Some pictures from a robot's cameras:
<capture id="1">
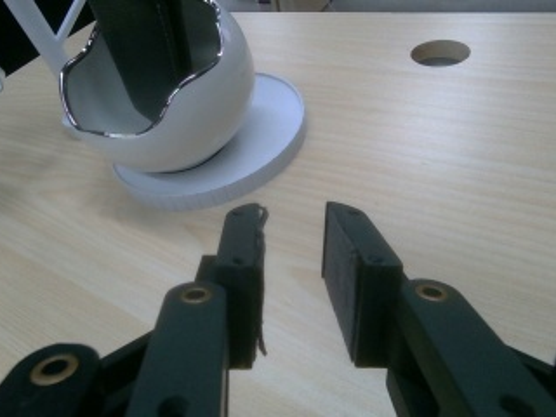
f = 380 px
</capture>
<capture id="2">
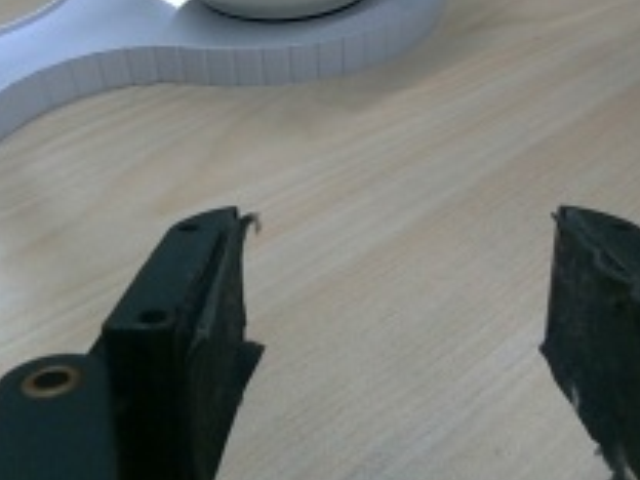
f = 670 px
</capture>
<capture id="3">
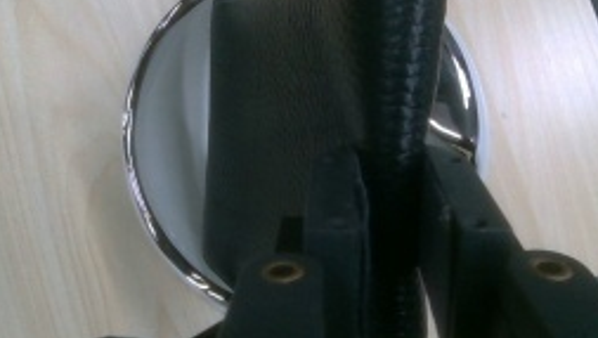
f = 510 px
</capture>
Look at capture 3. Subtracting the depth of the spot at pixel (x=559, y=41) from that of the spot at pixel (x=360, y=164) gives -24 centimeters.
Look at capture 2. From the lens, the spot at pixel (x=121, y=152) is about 22 centimeters away.
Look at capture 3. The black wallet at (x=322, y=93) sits 11 centimeters from the camera.
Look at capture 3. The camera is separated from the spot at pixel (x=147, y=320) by 23 centimeters.
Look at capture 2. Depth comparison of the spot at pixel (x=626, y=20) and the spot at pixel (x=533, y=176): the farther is the spot at pixel (x=626, y=20).
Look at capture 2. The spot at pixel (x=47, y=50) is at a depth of 24 centimeters.
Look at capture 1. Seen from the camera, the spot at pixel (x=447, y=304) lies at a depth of 7 centimeters.
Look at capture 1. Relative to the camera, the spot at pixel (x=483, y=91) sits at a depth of 29 centimeters.
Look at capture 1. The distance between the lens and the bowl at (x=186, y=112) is 22 centimeters.
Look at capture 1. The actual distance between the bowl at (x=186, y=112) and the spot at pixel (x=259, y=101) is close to 11 centimeters.
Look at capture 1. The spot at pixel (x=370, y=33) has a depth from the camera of 39 centimeters.
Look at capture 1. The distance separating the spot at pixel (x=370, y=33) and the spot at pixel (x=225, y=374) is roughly 41 centimeters.
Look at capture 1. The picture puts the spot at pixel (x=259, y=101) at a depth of 32 centimeters.
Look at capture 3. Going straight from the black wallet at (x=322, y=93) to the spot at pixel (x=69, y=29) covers 18 centimeters.
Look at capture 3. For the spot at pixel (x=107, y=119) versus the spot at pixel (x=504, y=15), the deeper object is the spot at pixel (x=504, y=15).
